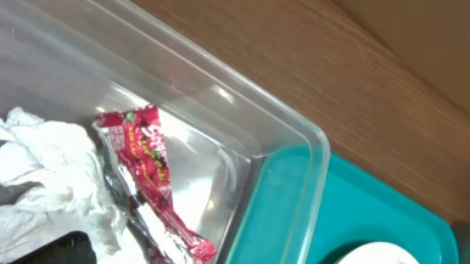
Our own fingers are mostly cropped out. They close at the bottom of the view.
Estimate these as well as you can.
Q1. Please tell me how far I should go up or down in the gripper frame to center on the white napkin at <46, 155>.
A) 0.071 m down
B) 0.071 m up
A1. A)

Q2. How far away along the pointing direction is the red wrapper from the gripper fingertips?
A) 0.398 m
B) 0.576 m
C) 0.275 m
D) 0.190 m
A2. D)

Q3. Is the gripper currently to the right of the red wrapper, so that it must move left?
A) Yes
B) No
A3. A)

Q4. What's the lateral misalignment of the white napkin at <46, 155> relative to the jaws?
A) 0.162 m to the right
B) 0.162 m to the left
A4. B)

